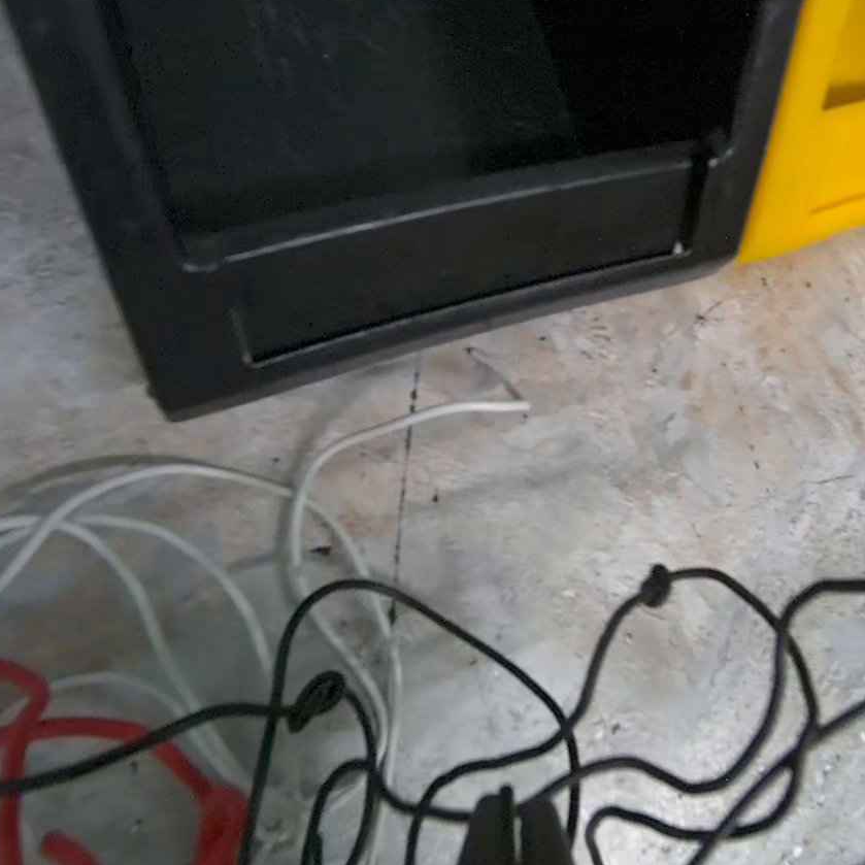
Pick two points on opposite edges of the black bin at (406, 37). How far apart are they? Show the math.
Actual span ≈ 11.7 cm
Opposite edges: (42, 105), (774, 105)
Span in the image = 774 - 42 = 732 px
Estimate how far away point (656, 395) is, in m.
0.175
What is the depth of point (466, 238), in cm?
12.3
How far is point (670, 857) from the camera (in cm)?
15.5
